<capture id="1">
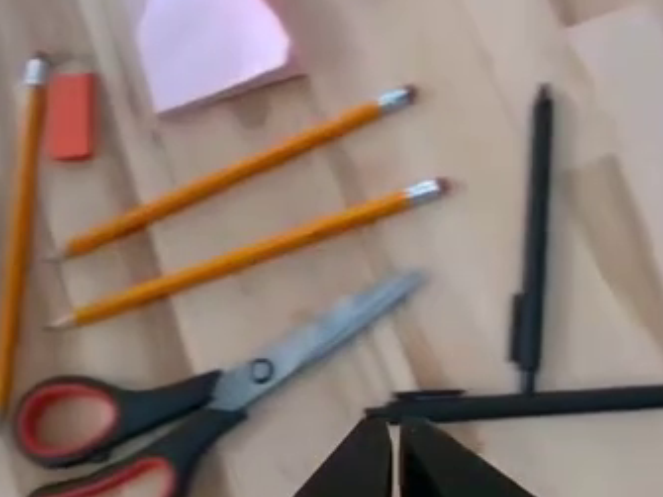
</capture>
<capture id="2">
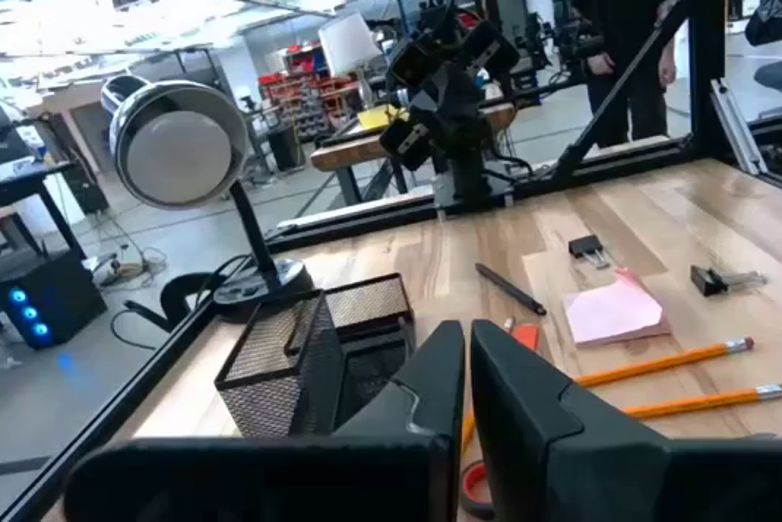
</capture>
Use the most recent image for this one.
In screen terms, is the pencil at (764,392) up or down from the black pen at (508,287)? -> down
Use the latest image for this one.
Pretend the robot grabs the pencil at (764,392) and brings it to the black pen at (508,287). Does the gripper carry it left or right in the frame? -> left
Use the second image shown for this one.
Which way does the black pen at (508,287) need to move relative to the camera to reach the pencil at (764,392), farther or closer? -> closer
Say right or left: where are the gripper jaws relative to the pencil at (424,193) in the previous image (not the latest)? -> left
